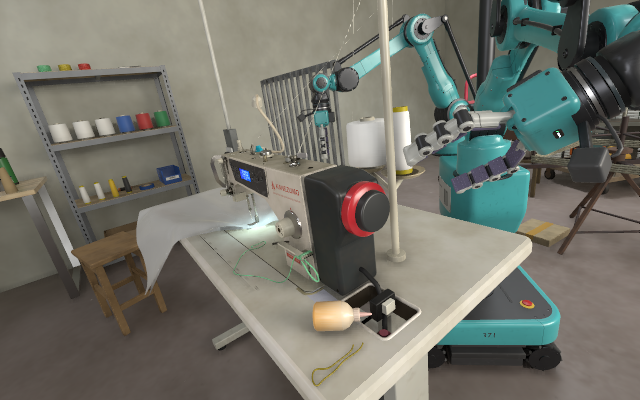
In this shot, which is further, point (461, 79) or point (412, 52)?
point (461, 79)

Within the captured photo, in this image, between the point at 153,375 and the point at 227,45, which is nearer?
the point at 153,375

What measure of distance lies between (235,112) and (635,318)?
3.272 m

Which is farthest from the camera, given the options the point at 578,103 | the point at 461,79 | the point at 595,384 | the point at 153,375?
the point at 461,79

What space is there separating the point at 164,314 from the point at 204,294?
0.245 m

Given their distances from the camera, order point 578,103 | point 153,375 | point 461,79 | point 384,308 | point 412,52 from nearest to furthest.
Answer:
1. point 578,103
2. point 384,308
3. point 153,375
4. point 412,52
5. point 461,79

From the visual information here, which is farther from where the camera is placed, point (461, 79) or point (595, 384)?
point (461, 79)

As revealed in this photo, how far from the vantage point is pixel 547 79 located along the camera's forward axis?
289mm

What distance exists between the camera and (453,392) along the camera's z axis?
44.06 inches

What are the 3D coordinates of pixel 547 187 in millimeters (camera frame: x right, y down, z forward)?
(2187, -120, 2868)

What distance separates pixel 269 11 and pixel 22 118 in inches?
93.66

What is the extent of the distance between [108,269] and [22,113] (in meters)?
1.321

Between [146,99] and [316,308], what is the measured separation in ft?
9.471

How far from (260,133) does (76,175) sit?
1706 mm

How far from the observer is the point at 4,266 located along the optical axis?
2.308 meters

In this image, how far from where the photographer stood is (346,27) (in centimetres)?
379.5

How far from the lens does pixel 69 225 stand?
98.38 inches

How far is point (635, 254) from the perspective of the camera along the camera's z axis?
1743 mm

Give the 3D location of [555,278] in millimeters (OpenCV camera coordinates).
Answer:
(1294, 431, 1639)

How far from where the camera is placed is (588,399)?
1034 millimetres

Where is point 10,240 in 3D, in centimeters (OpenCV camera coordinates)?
(-238.7, 31.2, 230.1)

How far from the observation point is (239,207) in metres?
1.098

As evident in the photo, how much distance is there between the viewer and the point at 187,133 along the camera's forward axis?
2.911 m
